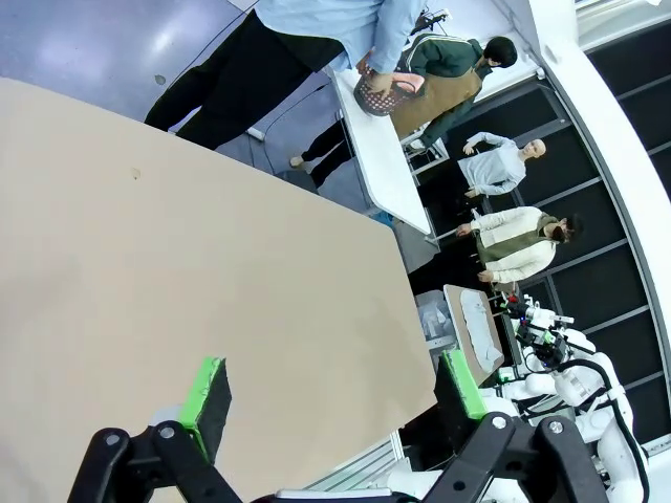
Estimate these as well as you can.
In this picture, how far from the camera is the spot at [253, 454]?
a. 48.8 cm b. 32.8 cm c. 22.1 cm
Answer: a
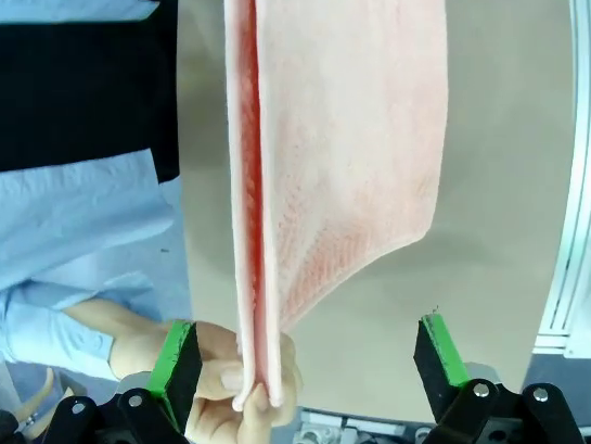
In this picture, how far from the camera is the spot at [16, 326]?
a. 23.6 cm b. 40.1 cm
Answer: b
